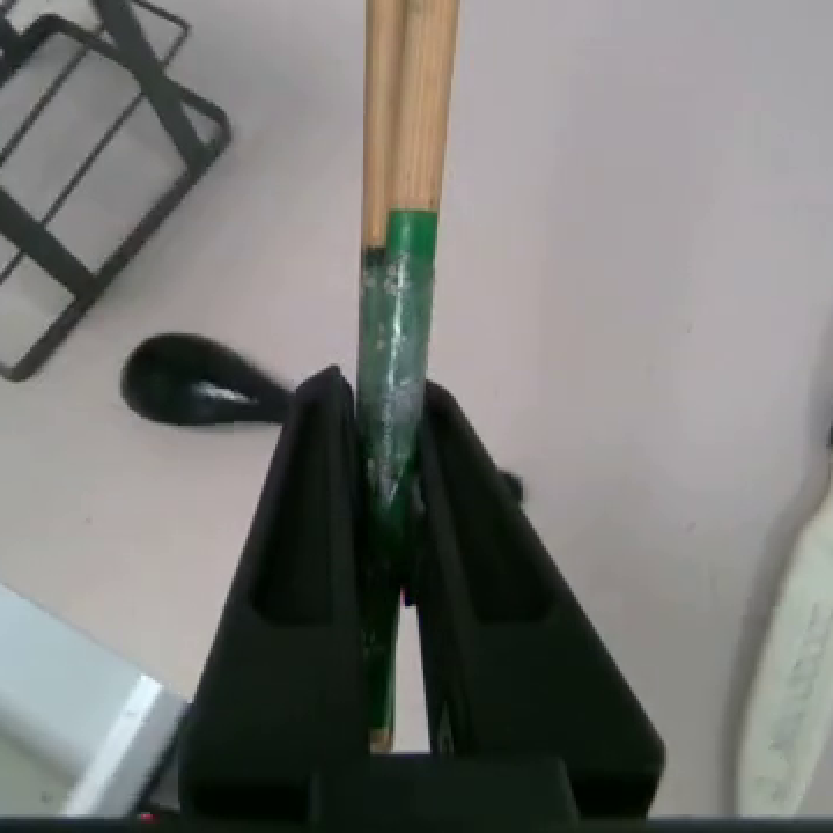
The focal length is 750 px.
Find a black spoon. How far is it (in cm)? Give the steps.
Pixel: (195, 385)
Edges: (205, 338), (205, 424)
Apparent size = 424 - 338 = 86 px
Actual size ≈ 3.5 cm
Distance = focal length × actual size / apparent size = 750 × 3.5 / 86 = 30.5 cm
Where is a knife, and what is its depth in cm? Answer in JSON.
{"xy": [813, 637], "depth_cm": 26.8}
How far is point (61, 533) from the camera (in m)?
0.304
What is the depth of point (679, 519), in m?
0.292
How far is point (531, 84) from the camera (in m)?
0.361
